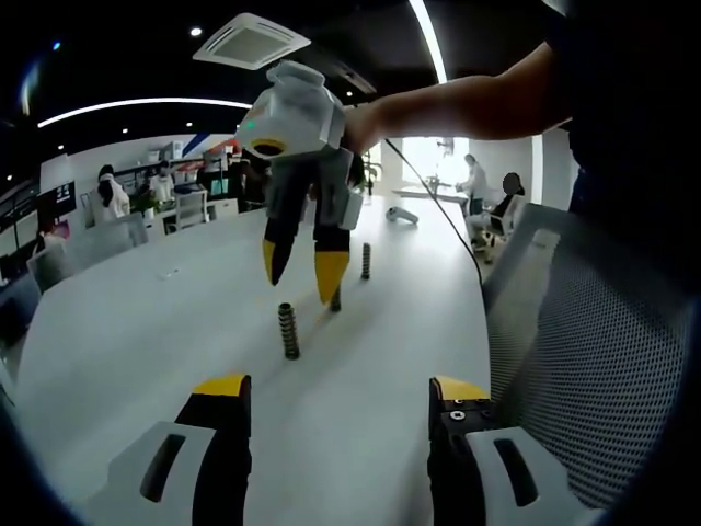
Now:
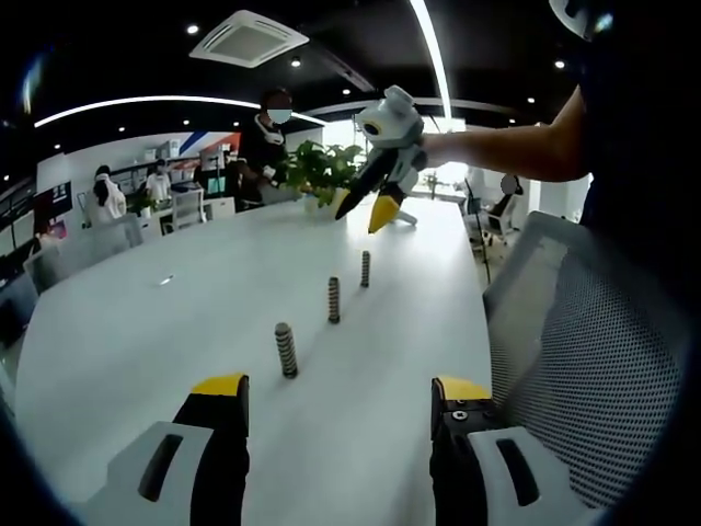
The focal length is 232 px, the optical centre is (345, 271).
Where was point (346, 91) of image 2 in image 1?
[349, 93]
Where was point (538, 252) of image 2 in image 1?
[533, 242]
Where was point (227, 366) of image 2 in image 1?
[228, 358]
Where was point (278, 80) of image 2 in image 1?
hidden
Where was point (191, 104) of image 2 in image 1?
[194, 106]
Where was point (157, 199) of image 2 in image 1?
[160, 201]
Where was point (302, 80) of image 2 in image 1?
hidden
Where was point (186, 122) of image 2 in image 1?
[189, 124]
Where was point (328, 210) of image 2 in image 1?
hidden
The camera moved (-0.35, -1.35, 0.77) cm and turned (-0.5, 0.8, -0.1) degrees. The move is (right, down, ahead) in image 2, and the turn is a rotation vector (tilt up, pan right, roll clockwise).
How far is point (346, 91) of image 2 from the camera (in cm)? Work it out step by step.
In image 1: (349, 93)
Lens distortion: too large to triangulate
Depth by eye ≈ 376.5 cm
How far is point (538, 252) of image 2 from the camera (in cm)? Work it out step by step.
In image 1: (533, 242)
Lens distortion: too large to triangulate
Depth by eye ≈ 24.4 cm
